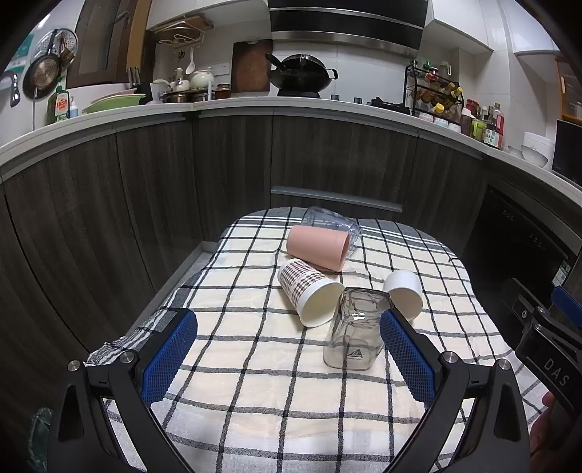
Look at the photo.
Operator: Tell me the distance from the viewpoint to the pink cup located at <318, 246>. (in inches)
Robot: 15.1
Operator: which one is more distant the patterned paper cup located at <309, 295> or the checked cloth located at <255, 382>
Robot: patterned paper cup
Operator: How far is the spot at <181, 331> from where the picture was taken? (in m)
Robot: 0.088
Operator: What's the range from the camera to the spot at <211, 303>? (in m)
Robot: 0.319
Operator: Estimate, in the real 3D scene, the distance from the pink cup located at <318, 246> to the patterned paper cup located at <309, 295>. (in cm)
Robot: 13.3
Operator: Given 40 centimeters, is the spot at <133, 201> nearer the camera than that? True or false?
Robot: False.
